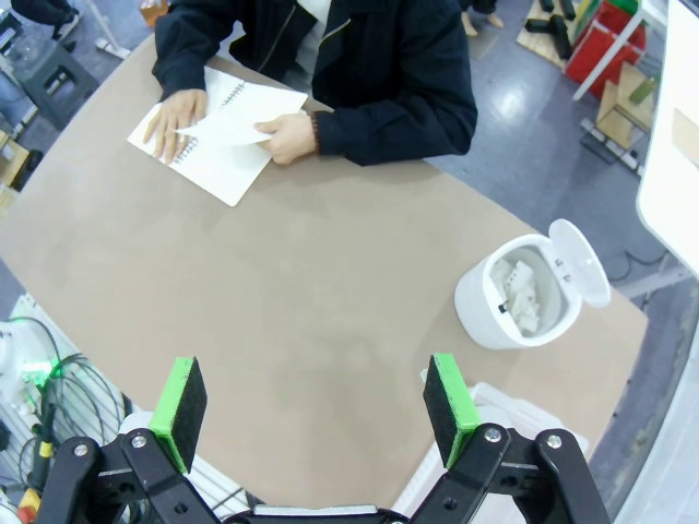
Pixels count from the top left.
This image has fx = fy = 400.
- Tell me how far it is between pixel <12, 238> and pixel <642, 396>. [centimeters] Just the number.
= 226.7
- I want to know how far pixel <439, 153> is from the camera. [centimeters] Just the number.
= 60.6
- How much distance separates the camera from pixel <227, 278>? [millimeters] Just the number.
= 593
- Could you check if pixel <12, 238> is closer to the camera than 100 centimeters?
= Yes
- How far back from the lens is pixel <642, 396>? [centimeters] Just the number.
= 139.8
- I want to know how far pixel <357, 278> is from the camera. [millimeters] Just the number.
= 595
